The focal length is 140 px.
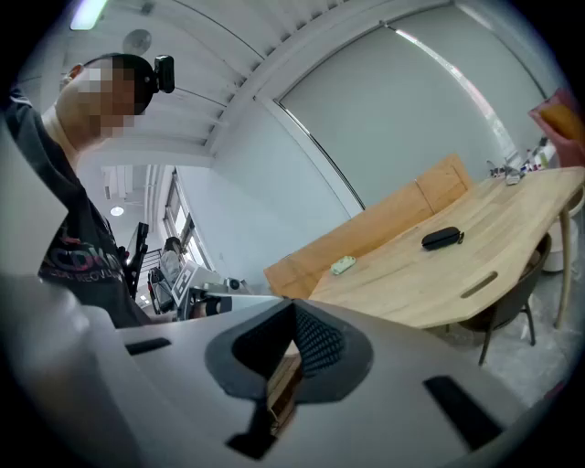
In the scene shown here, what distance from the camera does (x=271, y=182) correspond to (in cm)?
129.1

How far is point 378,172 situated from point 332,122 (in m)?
0.63

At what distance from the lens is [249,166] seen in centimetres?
138.3

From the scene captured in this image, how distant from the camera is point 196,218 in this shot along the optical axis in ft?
7.26

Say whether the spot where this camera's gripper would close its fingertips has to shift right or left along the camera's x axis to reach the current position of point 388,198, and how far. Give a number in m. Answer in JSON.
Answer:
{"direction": "right", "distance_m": 0.660}

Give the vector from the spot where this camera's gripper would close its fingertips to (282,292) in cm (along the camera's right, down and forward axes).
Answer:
(-9.0, 61.0, 126.0)

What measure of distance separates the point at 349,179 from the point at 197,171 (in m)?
2.31

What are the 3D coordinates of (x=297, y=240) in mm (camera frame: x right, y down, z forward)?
(51, 101, 1274)

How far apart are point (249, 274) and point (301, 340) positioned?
1779mm

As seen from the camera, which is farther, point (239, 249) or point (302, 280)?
point (239, 249)

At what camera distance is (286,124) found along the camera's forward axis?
3.566 ft

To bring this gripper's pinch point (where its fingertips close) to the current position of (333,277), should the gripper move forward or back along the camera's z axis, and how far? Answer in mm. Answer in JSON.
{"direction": "forward", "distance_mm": 753}

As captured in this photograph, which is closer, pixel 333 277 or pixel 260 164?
pixel 333 277

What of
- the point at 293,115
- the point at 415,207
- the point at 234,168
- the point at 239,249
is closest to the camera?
the point at 415,207

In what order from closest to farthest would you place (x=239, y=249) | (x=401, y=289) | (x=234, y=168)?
(x=401, y=289)
(x=234, y=168)
(x=239, y=249)

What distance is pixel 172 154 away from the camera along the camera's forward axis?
1.20 metres

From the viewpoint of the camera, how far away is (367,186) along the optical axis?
101.3 cm

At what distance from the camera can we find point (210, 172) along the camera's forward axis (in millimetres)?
1746

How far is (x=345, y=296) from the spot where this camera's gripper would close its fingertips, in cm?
56.9

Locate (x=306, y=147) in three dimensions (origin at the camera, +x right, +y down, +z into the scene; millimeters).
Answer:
(122, -692, 1046)

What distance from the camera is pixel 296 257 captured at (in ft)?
4.05

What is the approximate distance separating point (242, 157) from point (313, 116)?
0.87 meters

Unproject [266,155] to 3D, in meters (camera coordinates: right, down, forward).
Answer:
(-0.256, -0.744, 1.263)

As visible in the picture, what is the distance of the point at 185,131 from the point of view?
1.21m

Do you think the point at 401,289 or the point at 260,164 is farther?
the point at 260,164

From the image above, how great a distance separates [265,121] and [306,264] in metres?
1.50

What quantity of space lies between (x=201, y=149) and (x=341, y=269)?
2196 mm
